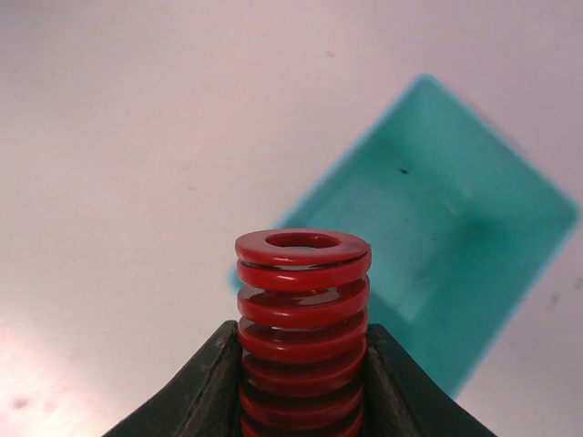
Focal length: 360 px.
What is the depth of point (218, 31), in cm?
25.2
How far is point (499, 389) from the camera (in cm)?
22.8
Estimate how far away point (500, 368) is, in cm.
23.1
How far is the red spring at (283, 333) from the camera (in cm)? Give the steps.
True size ~ 2.6 cm
Edges: (239, 333), (364, 333)
Size in pixels = 364 - 239 = 125 px
Distance = focal length * true size / size in pixels = 360 * 2.6 / 125 = 7.5 cm
